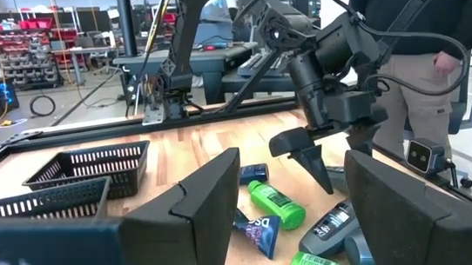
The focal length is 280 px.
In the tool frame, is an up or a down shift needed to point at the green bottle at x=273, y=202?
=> down
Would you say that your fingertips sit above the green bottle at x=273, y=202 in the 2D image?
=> yes
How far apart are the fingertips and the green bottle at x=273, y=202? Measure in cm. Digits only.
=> 28
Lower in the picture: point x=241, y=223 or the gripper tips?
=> point x=241, y=223
